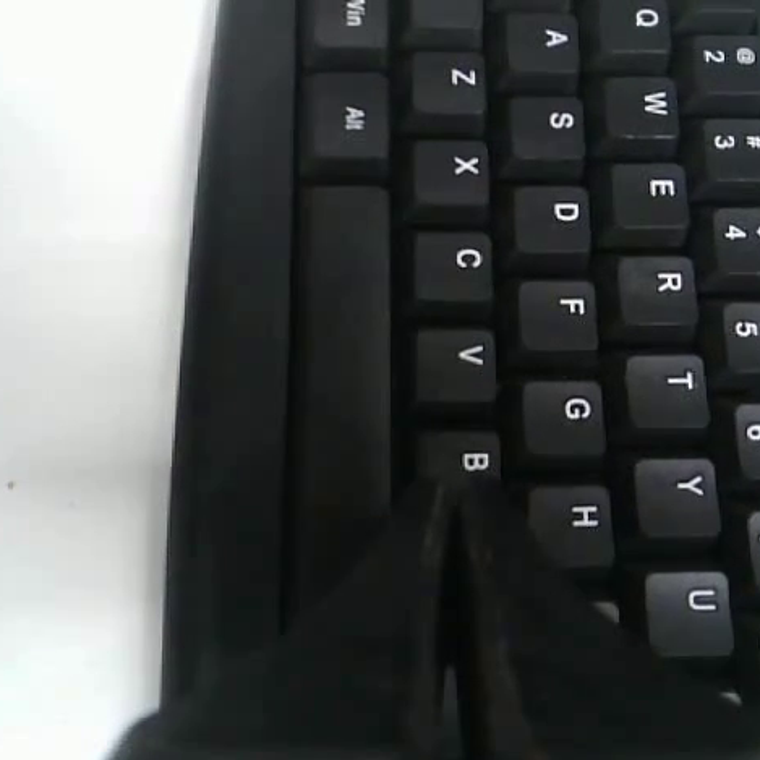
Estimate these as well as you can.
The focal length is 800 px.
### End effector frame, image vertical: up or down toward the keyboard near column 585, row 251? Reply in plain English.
Looks like up.

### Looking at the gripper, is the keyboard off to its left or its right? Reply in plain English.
Should be right.

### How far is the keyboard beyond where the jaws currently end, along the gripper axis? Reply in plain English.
Around 46 mm forward.

